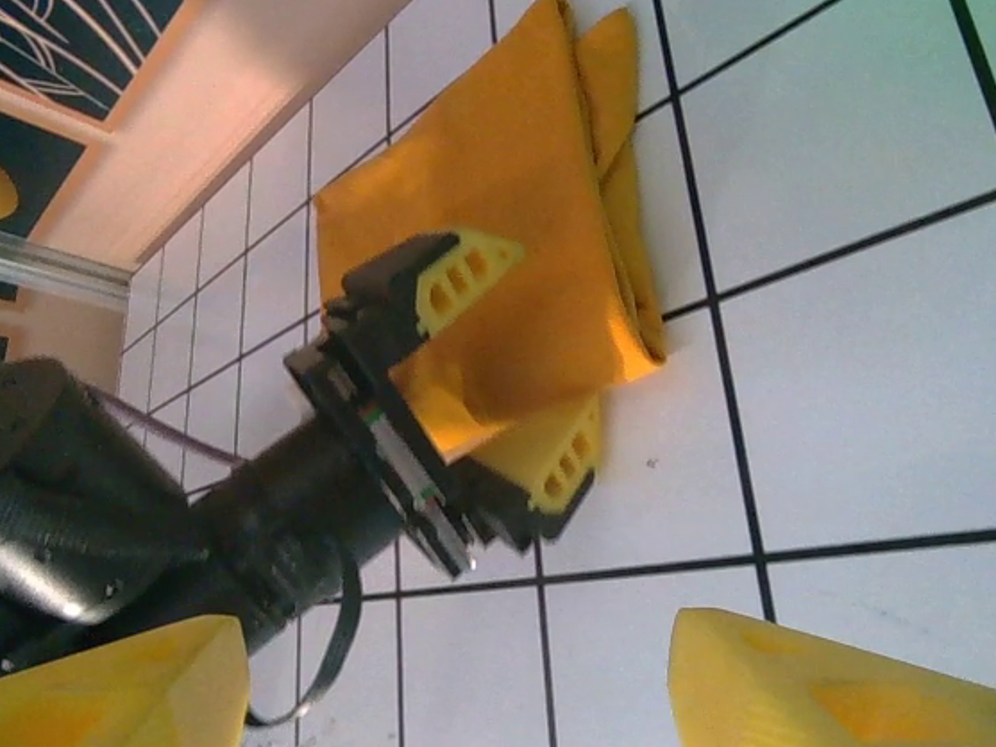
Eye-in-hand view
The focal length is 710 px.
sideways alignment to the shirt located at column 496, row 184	0.025 m to the right
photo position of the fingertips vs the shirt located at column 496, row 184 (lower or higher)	lower
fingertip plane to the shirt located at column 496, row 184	0.296 m
